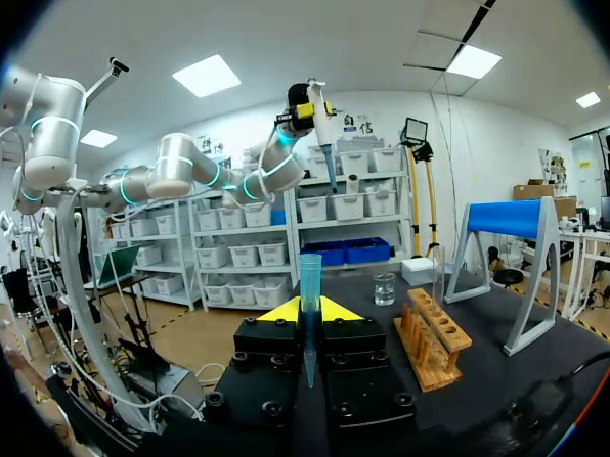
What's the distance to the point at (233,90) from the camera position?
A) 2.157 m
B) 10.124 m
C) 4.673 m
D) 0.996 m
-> A
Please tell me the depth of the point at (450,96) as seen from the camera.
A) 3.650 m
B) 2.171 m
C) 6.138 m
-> B
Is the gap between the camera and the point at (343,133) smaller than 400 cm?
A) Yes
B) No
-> A
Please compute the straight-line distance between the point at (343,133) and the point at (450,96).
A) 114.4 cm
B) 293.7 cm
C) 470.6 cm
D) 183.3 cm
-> D
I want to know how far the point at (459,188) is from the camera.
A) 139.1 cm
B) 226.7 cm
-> B
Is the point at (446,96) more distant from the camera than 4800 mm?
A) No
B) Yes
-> A
